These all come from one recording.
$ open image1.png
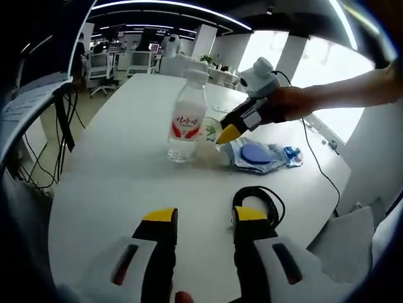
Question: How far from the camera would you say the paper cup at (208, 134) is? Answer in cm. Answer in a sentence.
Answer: As far as I can tell, the paper cup at (208, 134) is 28.2 cm from the camera.

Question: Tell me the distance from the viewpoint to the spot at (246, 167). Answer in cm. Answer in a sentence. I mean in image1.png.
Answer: Seen from the camera, the spot at (246, 167) lies at a depth of 30.0 cm.

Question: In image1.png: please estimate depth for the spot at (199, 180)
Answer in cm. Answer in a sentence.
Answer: The camera is separated from the spot at (199, 180) by 24.8 cm.

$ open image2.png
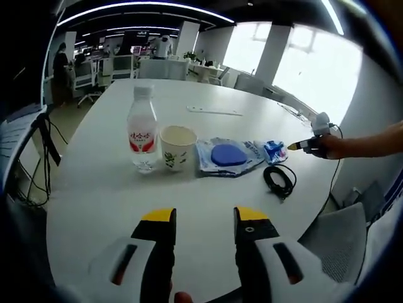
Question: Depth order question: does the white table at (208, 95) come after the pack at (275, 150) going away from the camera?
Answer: Yes

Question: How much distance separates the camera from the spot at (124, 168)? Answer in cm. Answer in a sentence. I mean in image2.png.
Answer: The distance from the camera to the spot at (124, 168) comes out to 25.1 cm.

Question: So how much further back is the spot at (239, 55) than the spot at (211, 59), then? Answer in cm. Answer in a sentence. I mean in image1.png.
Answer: From the camera, the spot at (239, 55) is more distant than the spot at (211, 59) by 86.9 cm.

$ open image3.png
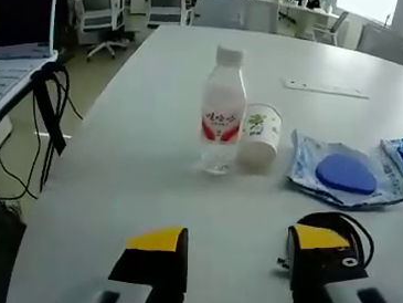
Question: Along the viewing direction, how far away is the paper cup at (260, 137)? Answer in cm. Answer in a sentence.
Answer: From the viewpoint of this photo, the paper cup at (260, 137) is 31.3 cm away.

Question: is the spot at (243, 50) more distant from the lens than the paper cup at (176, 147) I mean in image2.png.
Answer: Yes

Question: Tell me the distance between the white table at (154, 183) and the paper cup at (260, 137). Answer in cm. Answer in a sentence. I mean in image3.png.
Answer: The paper cup at (260, 137) lies at a distance from the white table at (154, 183) of about 15.7 cm.

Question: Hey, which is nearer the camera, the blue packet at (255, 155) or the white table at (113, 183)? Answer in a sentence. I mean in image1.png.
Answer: In the depth comparison of the blue packet at (255, 155) and the white table at (113, 183), the closer one is the white table.

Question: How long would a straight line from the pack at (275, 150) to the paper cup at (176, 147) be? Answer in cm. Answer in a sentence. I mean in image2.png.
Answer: The pack at (275, 150) and the paper cup at (176, 147) sit about 35.6 cm from each other.

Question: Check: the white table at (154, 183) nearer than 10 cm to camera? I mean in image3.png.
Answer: No

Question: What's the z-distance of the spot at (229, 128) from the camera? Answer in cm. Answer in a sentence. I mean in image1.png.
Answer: The scene depth at the spot at (229, 128) is 26.9 cm.

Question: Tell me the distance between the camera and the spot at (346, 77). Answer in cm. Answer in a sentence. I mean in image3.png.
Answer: Along the camera's viewing axis, the spot at (346, 77) is 65.8 cm out.

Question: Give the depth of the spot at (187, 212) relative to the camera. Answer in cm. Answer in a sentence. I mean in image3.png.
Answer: Seen from the camera, the spot at (187, 212) lies at a depth of 28.2 cm.

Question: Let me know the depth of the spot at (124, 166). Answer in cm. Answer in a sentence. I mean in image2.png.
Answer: The spot at (124, 166) has a depth from the camera of 25.5 cm.

